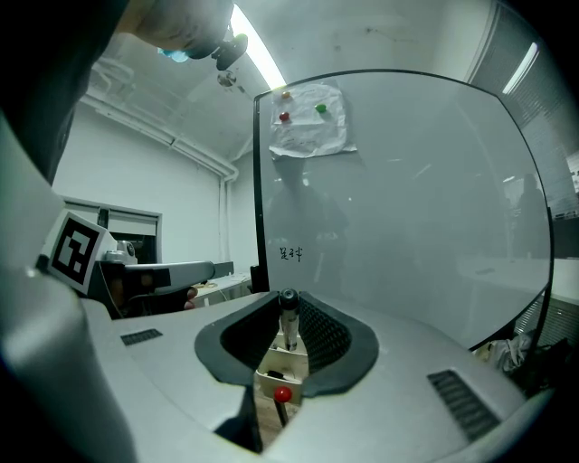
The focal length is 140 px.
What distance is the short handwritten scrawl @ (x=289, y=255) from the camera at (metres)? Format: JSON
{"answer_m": 0.278}

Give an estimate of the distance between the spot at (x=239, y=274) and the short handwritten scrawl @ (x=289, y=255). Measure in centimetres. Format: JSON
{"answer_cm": 255.5}

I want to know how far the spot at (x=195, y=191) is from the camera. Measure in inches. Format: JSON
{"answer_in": 85.7}

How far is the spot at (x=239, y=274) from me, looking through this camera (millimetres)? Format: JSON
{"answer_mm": 2498}

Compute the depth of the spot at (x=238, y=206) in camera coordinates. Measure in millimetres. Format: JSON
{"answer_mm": 2801}

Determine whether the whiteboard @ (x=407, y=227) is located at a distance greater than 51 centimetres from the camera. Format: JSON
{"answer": false}

